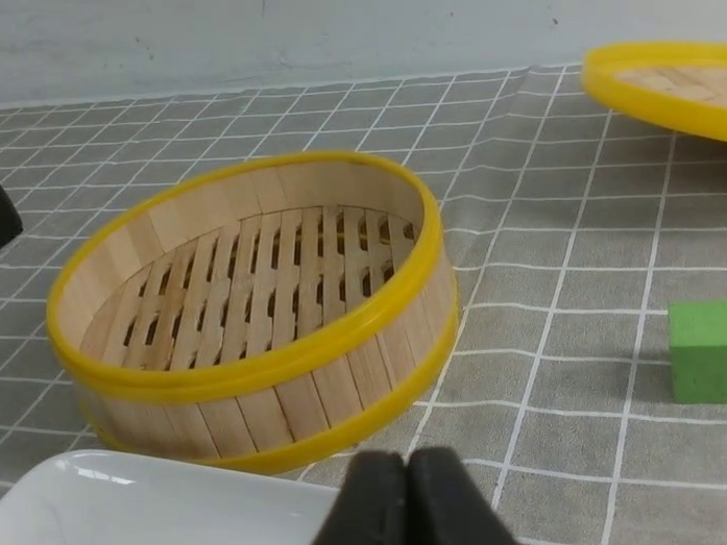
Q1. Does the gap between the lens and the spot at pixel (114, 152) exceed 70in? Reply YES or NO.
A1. NO.

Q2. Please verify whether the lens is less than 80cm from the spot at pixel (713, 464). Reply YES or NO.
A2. YES.

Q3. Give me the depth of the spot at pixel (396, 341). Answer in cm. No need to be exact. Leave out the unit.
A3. 47

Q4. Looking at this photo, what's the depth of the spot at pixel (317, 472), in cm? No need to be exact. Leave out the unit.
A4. 46

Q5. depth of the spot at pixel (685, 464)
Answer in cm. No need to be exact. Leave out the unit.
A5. 42

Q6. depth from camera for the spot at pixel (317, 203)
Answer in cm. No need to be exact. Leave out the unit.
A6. 62

